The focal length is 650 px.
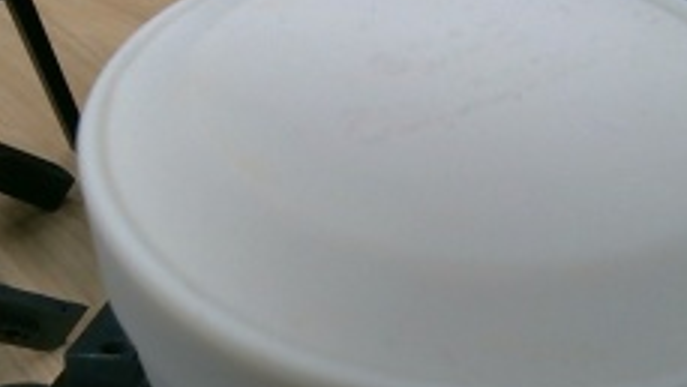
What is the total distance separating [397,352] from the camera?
0.045 metres

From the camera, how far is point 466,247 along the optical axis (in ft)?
0.169

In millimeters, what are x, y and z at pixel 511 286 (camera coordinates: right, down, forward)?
(13, 7, 49)

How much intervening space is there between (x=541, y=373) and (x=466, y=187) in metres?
0.018

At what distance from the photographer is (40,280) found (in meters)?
0.259

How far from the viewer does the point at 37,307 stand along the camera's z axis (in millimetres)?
211

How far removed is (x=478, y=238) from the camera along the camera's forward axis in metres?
0.052

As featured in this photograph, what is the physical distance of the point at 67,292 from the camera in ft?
0.831

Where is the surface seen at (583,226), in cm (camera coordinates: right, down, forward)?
(2.0, 0.3, 5.3)

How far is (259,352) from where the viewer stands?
4.6 centimetres

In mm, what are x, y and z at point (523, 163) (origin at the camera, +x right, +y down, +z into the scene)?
(16, -3, 58)

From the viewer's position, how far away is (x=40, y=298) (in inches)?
8.45

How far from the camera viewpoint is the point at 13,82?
38.1 centimetres
